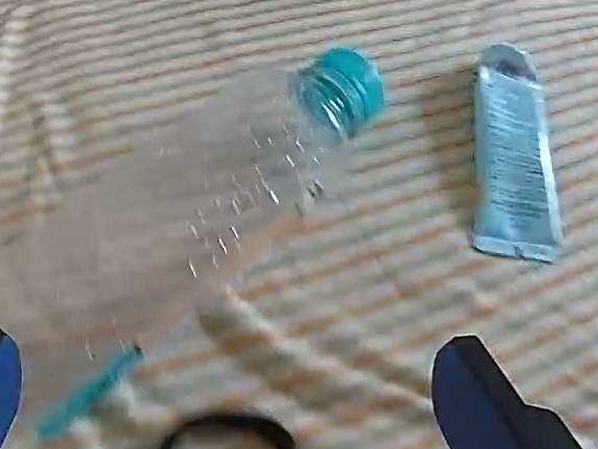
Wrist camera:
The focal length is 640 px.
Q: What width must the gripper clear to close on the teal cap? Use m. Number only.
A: 0.030
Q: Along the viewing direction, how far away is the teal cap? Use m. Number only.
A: 0.230
